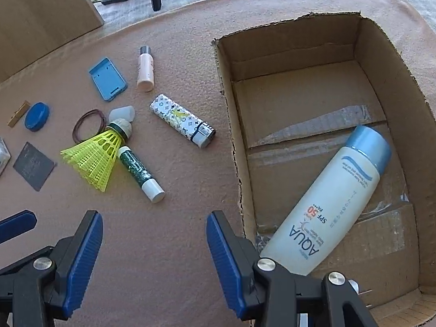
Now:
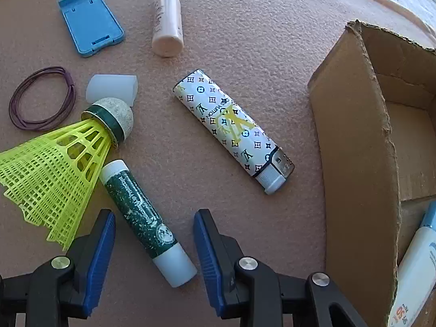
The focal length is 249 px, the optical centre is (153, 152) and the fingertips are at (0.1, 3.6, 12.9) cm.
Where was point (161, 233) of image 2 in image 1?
[143, 174]
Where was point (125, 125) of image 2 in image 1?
[126, 130]
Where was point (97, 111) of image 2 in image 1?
[112, 125]
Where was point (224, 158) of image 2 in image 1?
[178, 136]
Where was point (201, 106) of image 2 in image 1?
[161, 112]
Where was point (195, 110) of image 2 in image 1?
[159, 115]
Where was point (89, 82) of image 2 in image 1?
[110, 114]
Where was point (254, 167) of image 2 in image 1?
[189, 135]
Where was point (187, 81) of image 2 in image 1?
[155, 101]
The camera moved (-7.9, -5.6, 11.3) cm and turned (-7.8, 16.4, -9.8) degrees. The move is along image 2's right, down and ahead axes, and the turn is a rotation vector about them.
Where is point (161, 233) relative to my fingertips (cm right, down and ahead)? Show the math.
In image 1: (143, 174)
Lens distortion: small
Corrected for the turn = (143, 174) rotated by (7.8, -16.4, 9.8) degrees = (68, 132)
Parallax in y = 132 - 233 = -101 px
Pixels from centre = 132 - 152 = -20 px
Depth = (focal length * move down - pixels from centre * move ahead) / parallax = (249 * (-5.6) - (-20) * 11.3) / (-101) = (-1394.4 - (-226)) / (-101) = -1168.4 / (-101) = 11.6 cm
Right of the camera ~ 0.4 cm
Down from the camera ~ 3.9 cm
Offset = (right, down, depth) - fingertips = (0.4, 3.9, 11.6) - (0.1, 3.6, 12.9) = (0.3, 0.3, -1.3) cm
Between the fingers? yes
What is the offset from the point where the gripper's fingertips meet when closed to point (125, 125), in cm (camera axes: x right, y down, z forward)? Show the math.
In image 1: (126, 130)
Lens distortion: small
Corrected for the turn = (126, 130) rotated by (7.8, -16.4, 9.8) degrees = (56, 81)
Parallax in x = 56 - 125 = -69 px
Pixels from centre = 56 - 153 = -97 px
Depth = (focal length * move right - pixels from centre * move ahead) / parallax = (249 * (-7.9) - (-97) * 11.3) / (-69) = (-1967.1 - (-1096.1)) / (-69) = -871 / (-69) = 12.6 cm
Right of the camera = (x - centre x) * depth / focal length = (125 - 153) * 12.6 / 249 = -1.4 cm
Down from the camera = (y - centre y) * depth / focal length = (125 - 152) * 12.6 / 249 = -1.4 cm
Offset = (right, down, depth) - fingertips = (-1.4, -1.4, 12.6) - (0.1, 3.6, 12.9) = (-1.5, -5.0, -0.3) cm
Between the fingers? no
